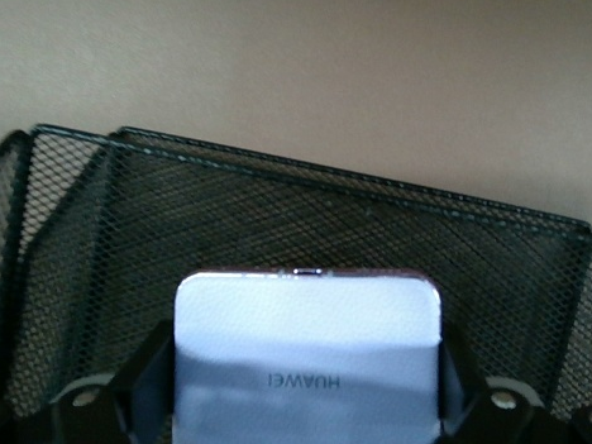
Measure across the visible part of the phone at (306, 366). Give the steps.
Actual size: about 7.5 cm
Endpoints: (175, 366), (454, 366)
Size in pixels = 454 - 175 = 279 px
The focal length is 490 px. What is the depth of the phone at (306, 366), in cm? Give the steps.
Depth = focal length * actual size / size in pixels = 490 * 7.5 / 279 = 13.2 cm
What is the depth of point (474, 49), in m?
0.24
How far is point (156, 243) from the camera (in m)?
0.24
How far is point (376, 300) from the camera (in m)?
0.13
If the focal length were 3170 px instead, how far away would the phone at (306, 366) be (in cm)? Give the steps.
Depth = focal length * actual size / size in pixels = 3170 * 7.5 / 279 = 85.2 cm
